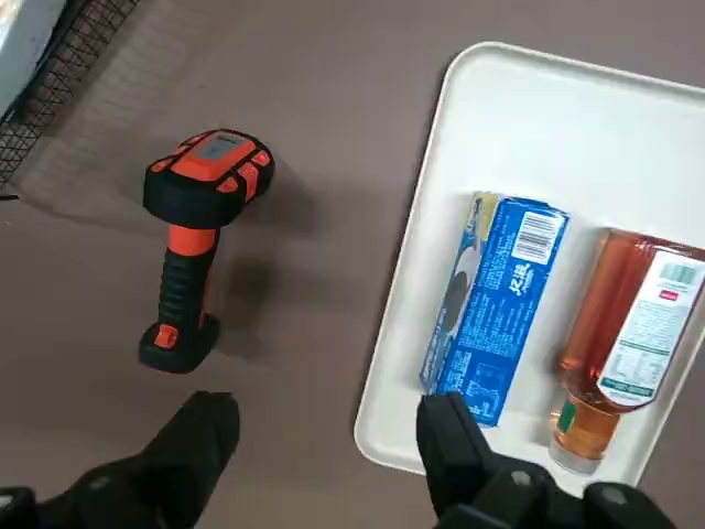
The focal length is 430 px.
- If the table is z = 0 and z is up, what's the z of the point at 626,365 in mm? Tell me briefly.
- It's 60 mm up.
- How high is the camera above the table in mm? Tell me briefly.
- It's 367 mm up.
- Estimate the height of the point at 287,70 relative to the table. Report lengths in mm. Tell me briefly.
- Its height is 0 mm.
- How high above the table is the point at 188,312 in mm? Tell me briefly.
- Its height is 63 mm.
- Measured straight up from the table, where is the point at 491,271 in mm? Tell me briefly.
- Its height is 56 mm.
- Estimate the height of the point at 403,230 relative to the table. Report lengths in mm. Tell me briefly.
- It's 0 mm up.
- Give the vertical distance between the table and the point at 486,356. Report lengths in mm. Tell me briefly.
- Its height is 57 mm.
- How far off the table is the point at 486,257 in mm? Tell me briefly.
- It's 56 mm up.
